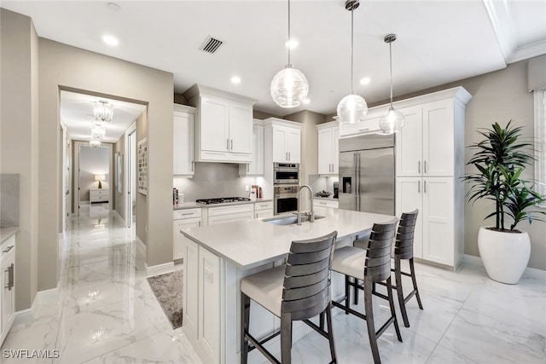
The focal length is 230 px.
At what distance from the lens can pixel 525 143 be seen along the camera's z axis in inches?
120

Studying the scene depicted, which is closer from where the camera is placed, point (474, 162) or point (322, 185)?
point (474, 162)

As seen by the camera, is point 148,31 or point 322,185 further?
point 322,185

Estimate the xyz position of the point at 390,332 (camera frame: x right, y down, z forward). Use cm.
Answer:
(102, 131, 201)

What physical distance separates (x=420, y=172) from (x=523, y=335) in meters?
2.18

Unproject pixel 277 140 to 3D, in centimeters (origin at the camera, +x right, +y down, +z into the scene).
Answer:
(10, -86, 477)

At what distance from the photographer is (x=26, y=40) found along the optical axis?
219 cm

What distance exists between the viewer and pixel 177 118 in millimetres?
3711

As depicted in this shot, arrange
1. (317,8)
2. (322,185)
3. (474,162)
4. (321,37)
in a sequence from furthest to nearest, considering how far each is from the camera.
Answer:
(322,185)
(474,162)
(321,37)
(317,8)

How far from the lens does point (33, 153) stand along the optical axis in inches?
89.8

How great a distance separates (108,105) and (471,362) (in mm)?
5286

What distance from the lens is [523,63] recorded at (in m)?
3.12

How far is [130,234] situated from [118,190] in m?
2.87

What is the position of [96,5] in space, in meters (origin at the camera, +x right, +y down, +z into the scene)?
(-1.57, -1.57, 2.06)

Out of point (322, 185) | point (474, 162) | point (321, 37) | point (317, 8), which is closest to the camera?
point (317, 8)

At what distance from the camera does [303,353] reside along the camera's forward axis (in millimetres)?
1781

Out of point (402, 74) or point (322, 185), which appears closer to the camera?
point (402, 74)

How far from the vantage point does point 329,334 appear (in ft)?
4.91

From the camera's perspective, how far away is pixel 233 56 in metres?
2.92

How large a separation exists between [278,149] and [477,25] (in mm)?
3257

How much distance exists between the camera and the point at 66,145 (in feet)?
20.6

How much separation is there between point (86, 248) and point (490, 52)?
693 centimetres

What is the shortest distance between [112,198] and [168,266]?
672 centimetres
